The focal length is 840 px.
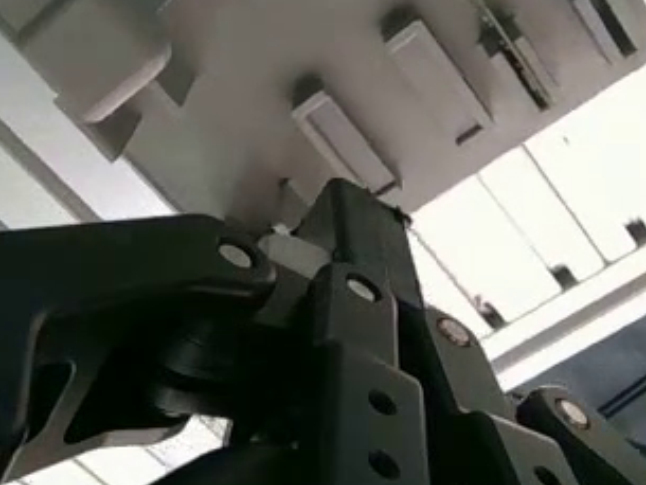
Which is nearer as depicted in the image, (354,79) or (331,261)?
(331,261)

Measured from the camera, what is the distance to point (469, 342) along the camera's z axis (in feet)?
0.43

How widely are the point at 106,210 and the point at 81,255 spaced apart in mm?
300

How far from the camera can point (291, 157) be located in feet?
1.22

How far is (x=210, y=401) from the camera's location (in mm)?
113

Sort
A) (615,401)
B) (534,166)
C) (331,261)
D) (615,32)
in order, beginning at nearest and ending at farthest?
(331,261) < (615,32) < (534,166) < (615,401)

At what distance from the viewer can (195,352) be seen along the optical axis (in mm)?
111

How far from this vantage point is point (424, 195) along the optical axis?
1.240 feet

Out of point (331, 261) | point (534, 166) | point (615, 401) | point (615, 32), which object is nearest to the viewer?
point (331, 261)

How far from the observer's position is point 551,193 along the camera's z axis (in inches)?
15.12

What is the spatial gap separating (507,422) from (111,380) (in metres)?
0.05

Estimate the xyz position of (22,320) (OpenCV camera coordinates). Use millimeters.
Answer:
(-31, 8, 86)

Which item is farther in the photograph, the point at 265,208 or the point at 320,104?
the point at 265,208

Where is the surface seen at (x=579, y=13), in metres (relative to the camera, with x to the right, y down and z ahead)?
(0.096, -0.085, 0.319)

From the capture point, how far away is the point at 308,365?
10.4 centimetres

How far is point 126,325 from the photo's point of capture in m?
0.10

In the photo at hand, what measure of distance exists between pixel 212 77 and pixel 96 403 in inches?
10.28

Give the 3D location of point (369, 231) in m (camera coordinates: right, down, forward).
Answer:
(0.009, -0.002, 0.157)

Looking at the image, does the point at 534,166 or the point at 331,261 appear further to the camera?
the point at 534,166

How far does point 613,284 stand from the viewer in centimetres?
40.6

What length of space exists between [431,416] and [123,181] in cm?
29.3

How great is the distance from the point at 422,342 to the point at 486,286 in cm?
28.9

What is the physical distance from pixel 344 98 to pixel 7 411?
29.3cm
